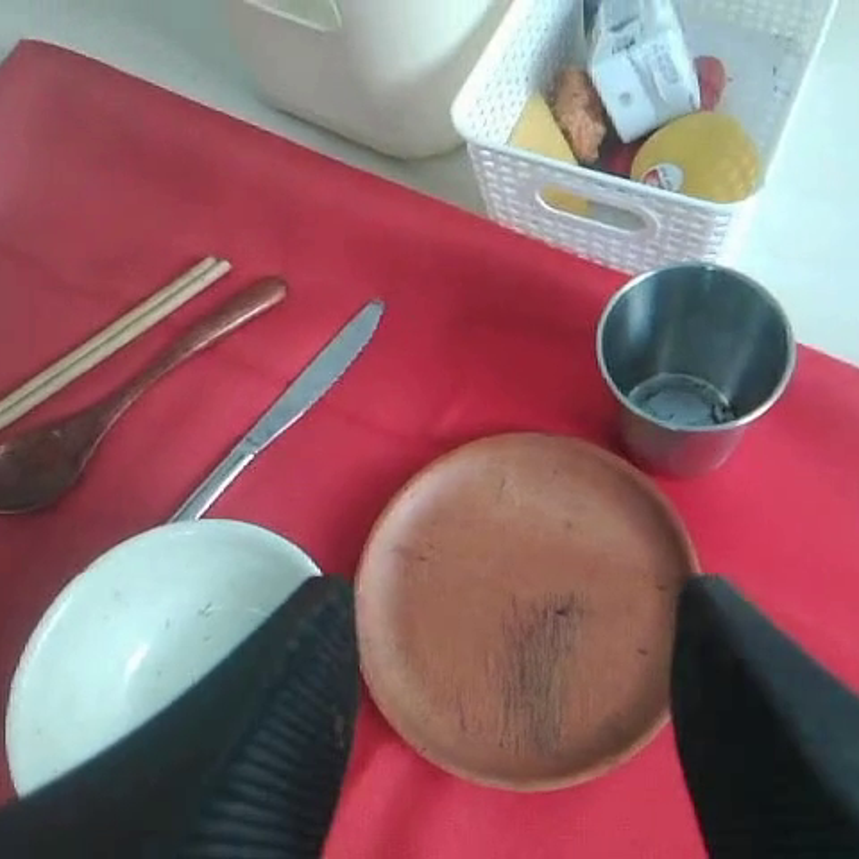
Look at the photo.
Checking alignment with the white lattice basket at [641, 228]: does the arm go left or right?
right

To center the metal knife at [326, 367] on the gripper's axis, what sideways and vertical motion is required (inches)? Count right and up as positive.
[-3.7, -2.9]

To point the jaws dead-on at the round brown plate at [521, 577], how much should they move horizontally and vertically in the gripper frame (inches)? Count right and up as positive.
[0.2, -5.4]

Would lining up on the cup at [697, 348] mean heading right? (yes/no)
yes

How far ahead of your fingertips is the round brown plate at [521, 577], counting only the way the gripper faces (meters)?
0.235

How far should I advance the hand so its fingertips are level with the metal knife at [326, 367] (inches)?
13.0

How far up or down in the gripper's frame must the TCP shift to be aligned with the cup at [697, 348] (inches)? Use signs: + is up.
-2.0

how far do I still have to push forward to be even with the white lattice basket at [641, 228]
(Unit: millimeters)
321

